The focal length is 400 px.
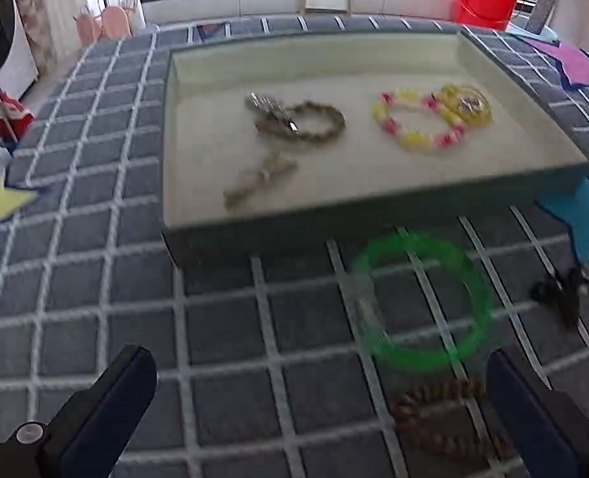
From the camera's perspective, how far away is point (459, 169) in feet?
0.840

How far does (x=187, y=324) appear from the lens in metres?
0.190

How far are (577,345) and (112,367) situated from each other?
0.221 metres

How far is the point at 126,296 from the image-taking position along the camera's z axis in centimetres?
19.9

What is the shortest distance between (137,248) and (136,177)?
62mm

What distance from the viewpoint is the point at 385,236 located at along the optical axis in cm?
22.5

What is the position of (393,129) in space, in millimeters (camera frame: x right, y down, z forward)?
(70, -78, 271)

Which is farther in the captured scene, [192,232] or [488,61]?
[488,61]

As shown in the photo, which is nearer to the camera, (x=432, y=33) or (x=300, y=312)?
(x=300, y=312)

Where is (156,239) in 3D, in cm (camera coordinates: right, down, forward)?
(-8.0, 0.0, 22.3)

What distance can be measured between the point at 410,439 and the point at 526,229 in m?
0.155

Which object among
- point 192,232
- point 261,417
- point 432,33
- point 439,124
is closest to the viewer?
point 261,417

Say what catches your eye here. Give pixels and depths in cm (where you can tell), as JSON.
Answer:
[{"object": "yellow-pink bead bracelet", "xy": [420, 119]}, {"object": "cloth", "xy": [252, 439], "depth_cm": 15.6}, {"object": "green bangle", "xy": [420, 303]}, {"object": "rope bracelet", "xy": [310, 123]}, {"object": "shallow tray", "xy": [368, 207], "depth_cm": 20.1}, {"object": "brown bead string", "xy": [446, 416]}]

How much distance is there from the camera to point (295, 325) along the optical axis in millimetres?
190

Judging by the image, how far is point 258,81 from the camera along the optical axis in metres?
0.324

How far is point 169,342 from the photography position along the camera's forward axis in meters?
0.184

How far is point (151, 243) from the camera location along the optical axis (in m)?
0.222

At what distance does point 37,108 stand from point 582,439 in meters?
1.782
